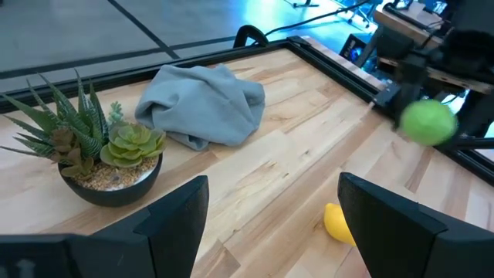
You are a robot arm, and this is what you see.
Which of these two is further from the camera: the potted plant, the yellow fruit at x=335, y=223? The yellow fruit.
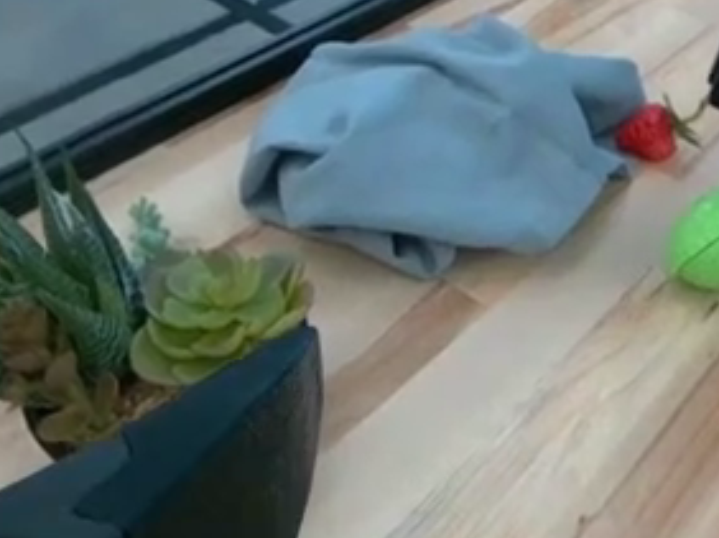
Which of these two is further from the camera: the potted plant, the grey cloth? The grey cloth.
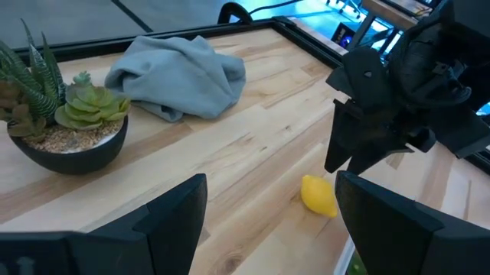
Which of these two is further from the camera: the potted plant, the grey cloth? The grey cloth.
